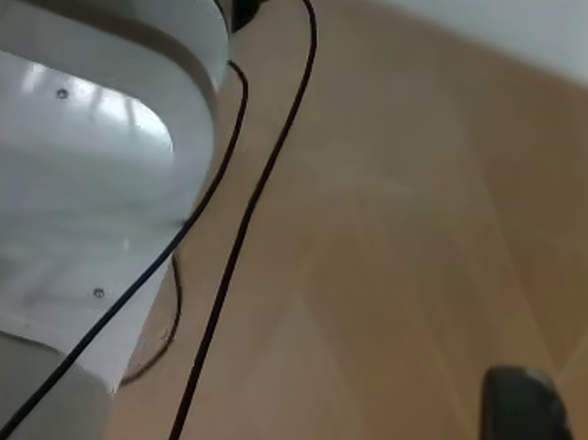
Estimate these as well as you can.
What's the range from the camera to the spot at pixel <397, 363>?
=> 144 cm
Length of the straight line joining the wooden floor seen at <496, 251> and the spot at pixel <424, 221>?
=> 11 cm
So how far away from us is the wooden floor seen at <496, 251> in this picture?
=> 135 cm
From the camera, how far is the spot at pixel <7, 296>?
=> 55 cm
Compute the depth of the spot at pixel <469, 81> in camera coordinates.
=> 123 cm
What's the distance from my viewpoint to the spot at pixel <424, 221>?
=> 132 cm
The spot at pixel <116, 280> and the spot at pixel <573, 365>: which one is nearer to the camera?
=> the spot at pixel <116, 280>
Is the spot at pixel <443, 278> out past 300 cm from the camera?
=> no
